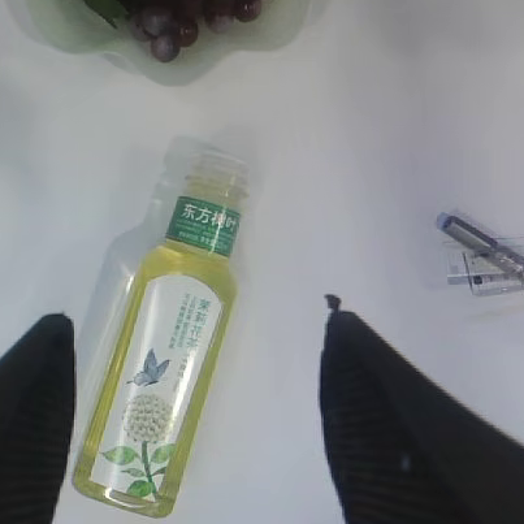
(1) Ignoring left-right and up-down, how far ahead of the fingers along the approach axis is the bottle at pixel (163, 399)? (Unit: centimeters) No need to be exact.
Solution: about 18 centimeters
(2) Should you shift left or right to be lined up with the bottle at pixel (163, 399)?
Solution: left
